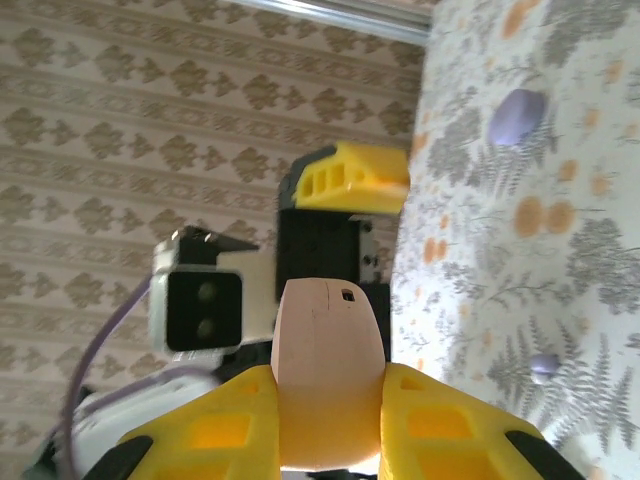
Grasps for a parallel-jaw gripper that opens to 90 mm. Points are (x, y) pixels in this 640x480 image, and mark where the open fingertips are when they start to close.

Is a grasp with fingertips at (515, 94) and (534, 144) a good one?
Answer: Yes

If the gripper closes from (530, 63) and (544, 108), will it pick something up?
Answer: No

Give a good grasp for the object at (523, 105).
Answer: [[499, 154], [552, 81]]

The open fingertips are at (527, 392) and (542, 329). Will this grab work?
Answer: No

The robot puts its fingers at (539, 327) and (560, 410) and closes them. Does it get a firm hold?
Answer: Yes

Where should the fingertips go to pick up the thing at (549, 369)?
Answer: [[529, 347], [566, 389]]

